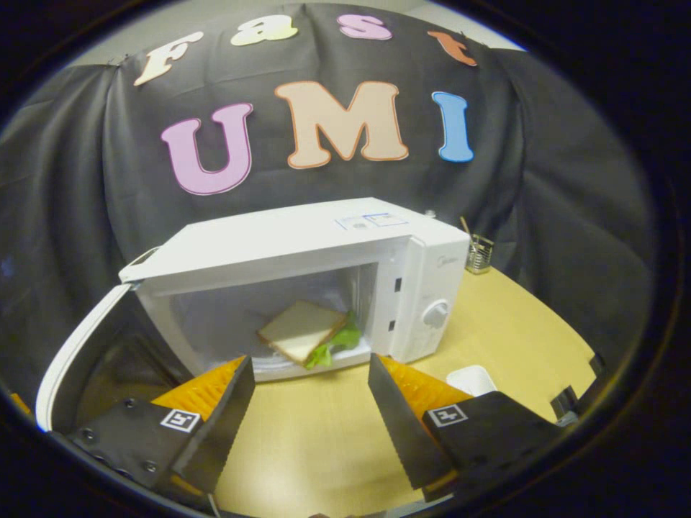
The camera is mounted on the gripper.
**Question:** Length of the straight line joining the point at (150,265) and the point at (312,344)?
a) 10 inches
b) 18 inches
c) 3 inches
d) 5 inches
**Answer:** a)

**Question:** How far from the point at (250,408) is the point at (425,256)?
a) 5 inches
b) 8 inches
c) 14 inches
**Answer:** c)

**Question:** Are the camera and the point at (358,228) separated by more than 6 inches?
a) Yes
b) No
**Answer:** a)

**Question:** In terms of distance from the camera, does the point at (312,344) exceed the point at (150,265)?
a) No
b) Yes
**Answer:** b)

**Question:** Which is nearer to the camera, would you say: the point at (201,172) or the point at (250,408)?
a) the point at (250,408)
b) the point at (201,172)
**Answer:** a)

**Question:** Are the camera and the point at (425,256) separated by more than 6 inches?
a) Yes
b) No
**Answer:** a)

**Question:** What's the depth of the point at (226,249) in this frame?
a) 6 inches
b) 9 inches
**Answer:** b)

